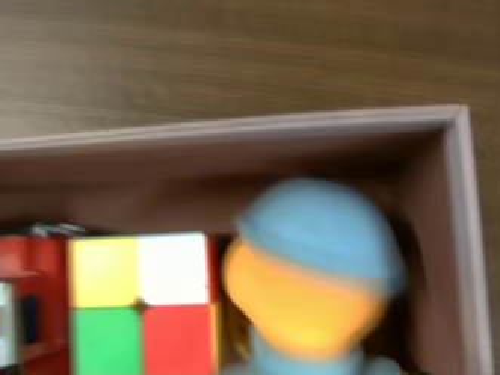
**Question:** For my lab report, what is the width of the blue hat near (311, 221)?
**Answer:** 2.7 centimetres wide.

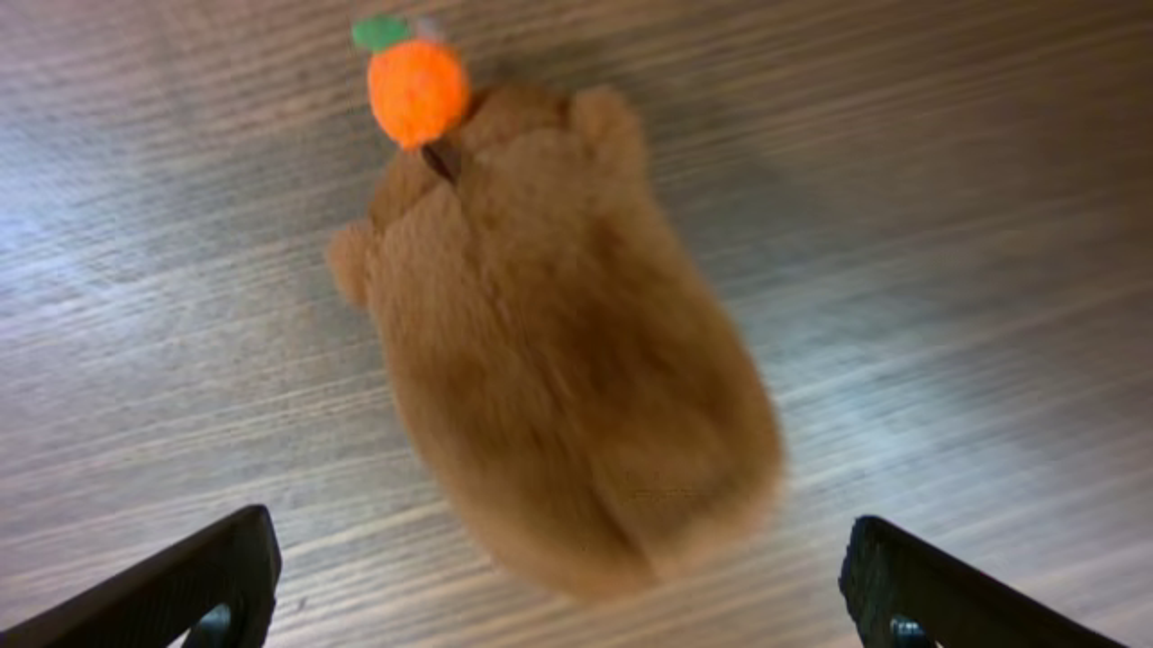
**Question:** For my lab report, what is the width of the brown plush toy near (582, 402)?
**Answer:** 6.5 centimetres wide.

